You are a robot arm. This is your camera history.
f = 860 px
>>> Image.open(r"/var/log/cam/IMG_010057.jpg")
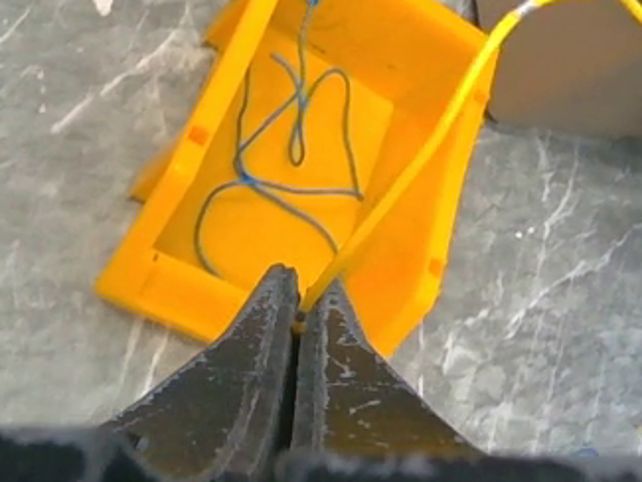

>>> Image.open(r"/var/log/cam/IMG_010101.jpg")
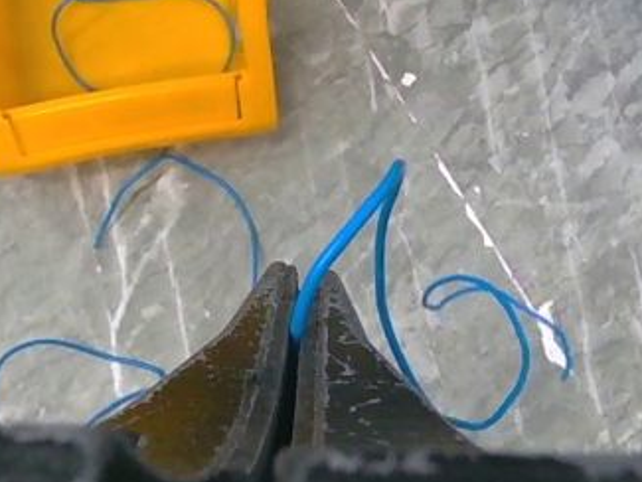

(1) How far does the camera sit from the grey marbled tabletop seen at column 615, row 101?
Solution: That's 40.4 cm.
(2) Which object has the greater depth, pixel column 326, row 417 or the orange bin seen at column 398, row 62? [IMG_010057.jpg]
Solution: The orange bin seen at column 398, row 62 is deeper.
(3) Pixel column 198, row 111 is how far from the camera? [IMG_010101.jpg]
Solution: I'd estimate 34.9 cm.
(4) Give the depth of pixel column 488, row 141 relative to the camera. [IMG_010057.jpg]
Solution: It's about 49.5 cm away.
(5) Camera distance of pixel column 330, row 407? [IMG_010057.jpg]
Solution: About 8.6 cm from the camera.
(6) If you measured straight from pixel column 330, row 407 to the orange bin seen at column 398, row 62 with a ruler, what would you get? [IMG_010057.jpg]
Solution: I'd say 35.9 cm.
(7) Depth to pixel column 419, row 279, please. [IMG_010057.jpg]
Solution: 35.3 cm or so.
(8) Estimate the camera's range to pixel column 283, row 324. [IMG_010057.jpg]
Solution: Around 11.4 cm.
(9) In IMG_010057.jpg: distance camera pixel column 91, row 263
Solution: I'd say 36.7 cm.
